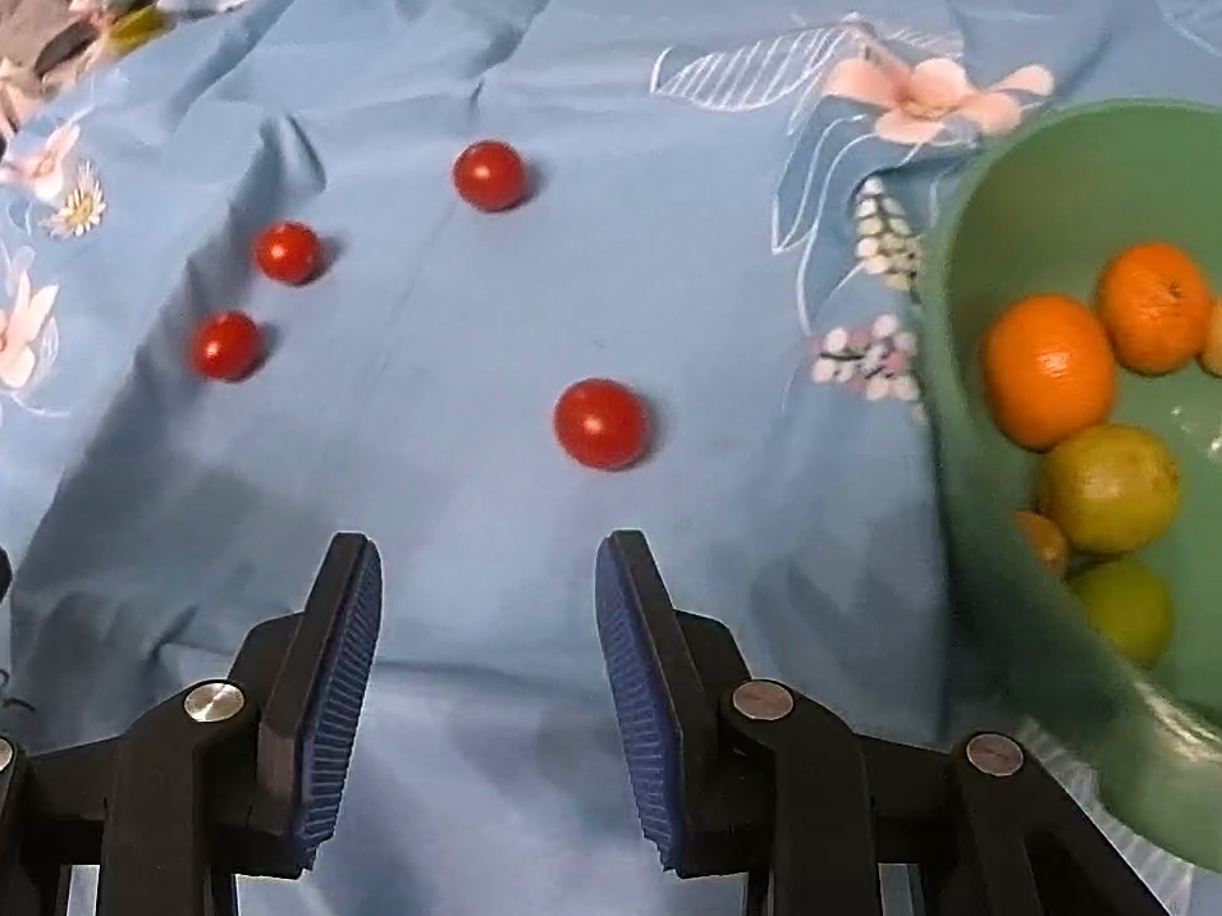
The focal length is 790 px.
The dark red tomato at pixel (602, 422) measures one inch across.
The distance between the camera and the dark red tomato at pixel (602, 422) comes out to nine inches.
The distance from the camera to the light blue flowered cloth at pixel (744, 59) is twelve inches.
